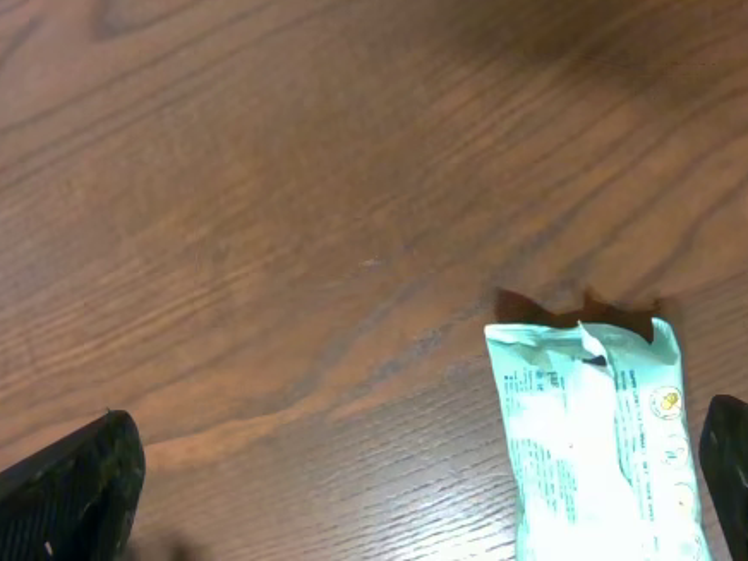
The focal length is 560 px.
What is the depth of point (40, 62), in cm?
33.3
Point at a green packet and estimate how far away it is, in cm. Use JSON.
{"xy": [591, 381], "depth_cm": 21.8}
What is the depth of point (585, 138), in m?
0.25
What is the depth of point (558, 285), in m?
0.25
